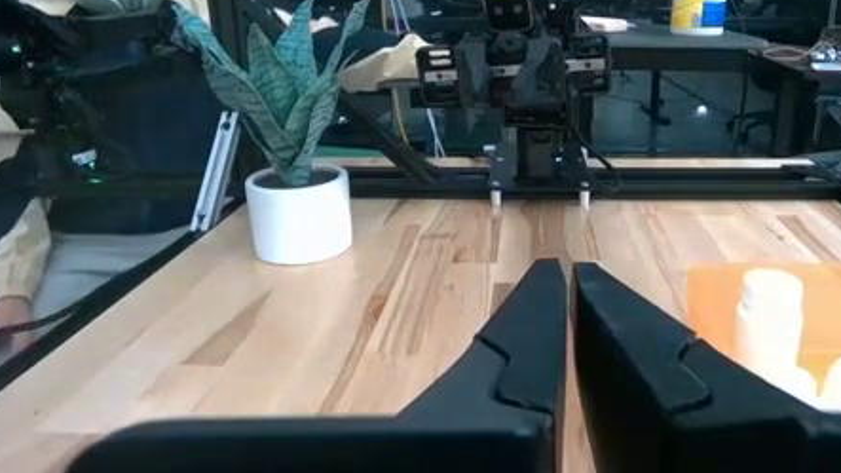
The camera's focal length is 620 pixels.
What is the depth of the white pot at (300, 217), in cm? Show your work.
Real span ~ 9.3 cm
Edges: (251, 220), (351, 209)
Apparent span = sqrt((351 - 251)**2 + (220 - 209)**2) = 101 px
Distance = focal length * real span / apparent span = 620 * 9.3 / 101 = 57.1 cm
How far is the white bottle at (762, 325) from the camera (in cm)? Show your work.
Real span ~ 3.9 cm
Edges: (737, 323), (802, 329)
Apparent span = sqrt((802 - 737)**2 + (329 - 323)**2) = 65 px
Distance = focal length * real span / apparent span = 620 * 3.9 / 65 = 37.2 cm
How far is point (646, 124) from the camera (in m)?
3.540
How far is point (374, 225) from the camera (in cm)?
67.8
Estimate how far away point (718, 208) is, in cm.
72.5
